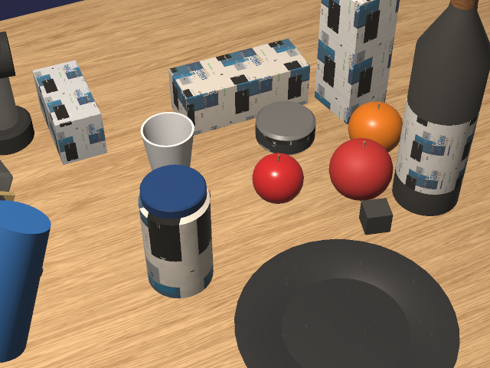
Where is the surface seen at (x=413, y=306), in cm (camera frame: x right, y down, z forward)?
(19.7, 14.3, 99.7)

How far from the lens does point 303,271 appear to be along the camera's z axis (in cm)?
103.3

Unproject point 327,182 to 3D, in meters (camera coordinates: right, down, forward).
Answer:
(0.112, -0.003, 1.157)

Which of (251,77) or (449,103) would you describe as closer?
(449,103)

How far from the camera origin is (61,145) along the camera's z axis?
1.158 m

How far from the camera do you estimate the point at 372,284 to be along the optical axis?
1026 mm

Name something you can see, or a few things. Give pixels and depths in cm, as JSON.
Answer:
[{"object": "can", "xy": [285, 127], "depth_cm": 118.5}, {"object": "cup", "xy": [168, 135], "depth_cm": 115.8}]

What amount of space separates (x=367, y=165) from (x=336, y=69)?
19.1cm

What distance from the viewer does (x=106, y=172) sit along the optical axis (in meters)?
1.172

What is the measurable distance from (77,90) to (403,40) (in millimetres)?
544

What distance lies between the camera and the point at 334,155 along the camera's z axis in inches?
43.71

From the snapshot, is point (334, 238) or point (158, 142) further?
point (158, 142)

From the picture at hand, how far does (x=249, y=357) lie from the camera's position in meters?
0.941

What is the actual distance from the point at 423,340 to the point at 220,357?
0.230 meters

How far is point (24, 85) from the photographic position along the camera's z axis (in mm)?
1311

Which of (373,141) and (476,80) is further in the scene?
(373,141)

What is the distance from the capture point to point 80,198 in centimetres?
113.6

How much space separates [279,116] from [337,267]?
264 millimetres
